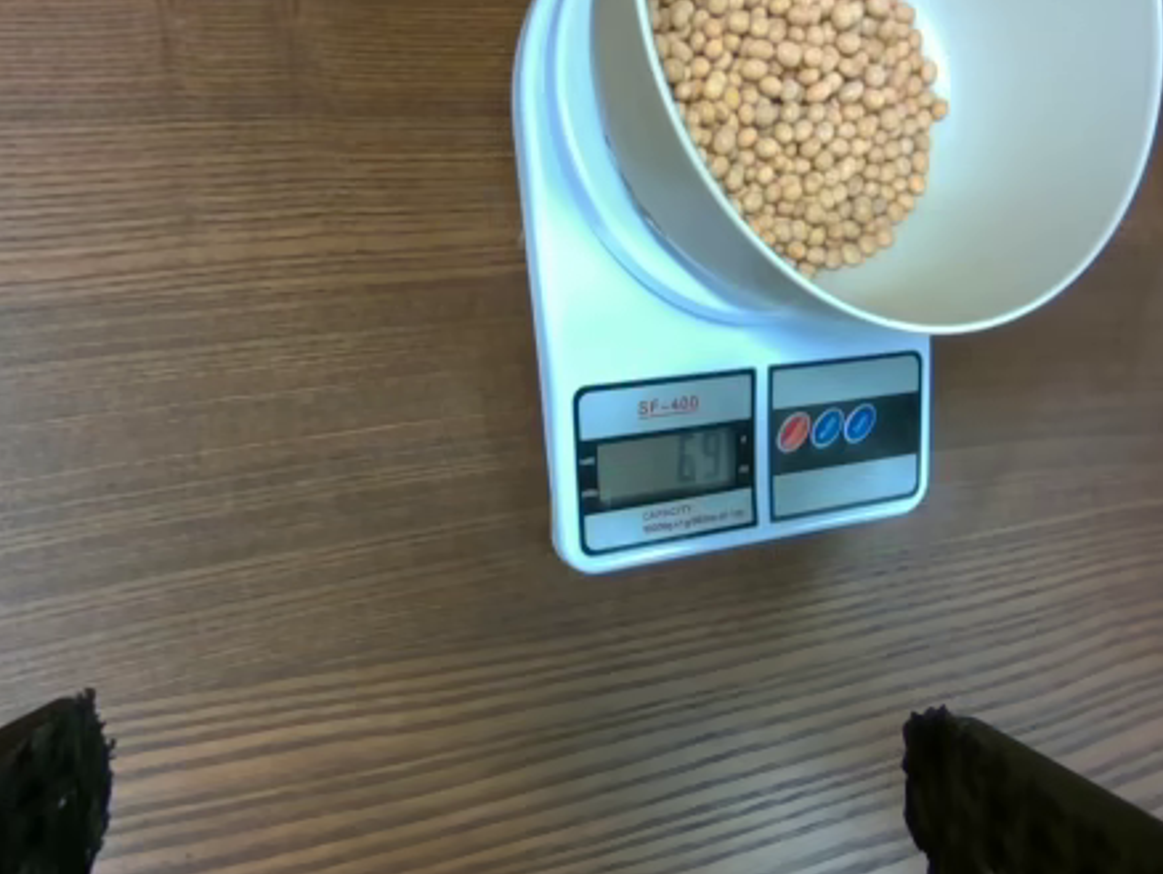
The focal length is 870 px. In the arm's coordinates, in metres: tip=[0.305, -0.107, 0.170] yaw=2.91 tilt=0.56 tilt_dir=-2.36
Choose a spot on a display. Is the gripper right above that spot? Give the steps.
Display: at (670, 466)
Going straight down, the gripper lands at: (342, 558)
Gap right in the picture: about 0.104 m
Gap up in the picture: about 0.029 m
Picture right, in the arm's axes = (cos(yaw), sin(yaw)) = (cos(2.91), sin(2.91)) = (-0.973, 0.230)
Picture up, in the arm's axes = (-sin(yaw), cos(yaw)) = (-0.230, -0.973)
Move = gap right * picture right + gap up * picture up = 0.104 * (-0.973, 0.230) + 0.029 * (-0.230, -0.973) = (-0.108, -0.004) m
Target = tip + move = (0.305, -0.107) + (-0.108, -0.004) = (0.197, -0.111) m
Length of the move = sqrt((-0.108)^2 + (-0.004)^2) = 0.108 m
Lined up (within 0.02 m)? 0.108 >= 0.02, so no
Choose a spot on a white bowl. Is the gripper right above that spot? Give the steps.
White bowl: at (1042, 33)
Going straight down, the gripper lands at: (342, 558)
Gap right in the picture: about 0.201 m
Gap up in the picture: about 0.162 m
Picture right, in the arm's axes = (cos(yaw), sin(yaw)) = (cos(2.91), sin(2.91)) = (-0.973, 0.230)
Picture up, in the arm's axes = (-sin(yaw), cos(yaw)) = (-0.230, -0.973)
Move = gap right * picture right + gap up * picture up = 0.201 * (-0.973, 0.230) + 0.162 * (-0.230, -0.973) = (-0.233, -0.111) m
Target = tip + move = (0.305, -0.107) + (-0.233, -0.111) = (0.072, -0.218) m
Length of the move = sqrt((-0.233)^2 + (-0.111)^2) = 0.258 m
Lined up (within 0.02 m)? 0.258 >= 0.02, so no
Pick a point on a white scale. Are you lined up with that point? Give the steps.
White scale: at (734, 405)
Going straight down, the gripper lands at: (342, 558)
Gap right in the picture: about 0.127 m
Gap up in the picture: about 0.049 m
Picture right, in the arm's axes = (cos(yaw), sin(yaw)) = (cos(2.91), sin(2.91)) = (-0.973, 0.230)
Picture up, in the arm's axes = (-sin(yaw), cos(yaw)) = (-0.230, -0.973)
Move = gap right * picture right + gap up * picture up = 0.127 * (-0.973, 0.230) + 0.049 * (-0.230, -0.973) = (-0.135, -0.018) m
Target = tip + move = (0.305, -0.107) + (-0.135, -0.018) = (0.170, -0.125) m
Length of the move = sqrt((-0.135)^2 + (-0.018)^2) = 0.136 m
Lined up (within 0.02 m)? 0.136 >= 0.02, so no
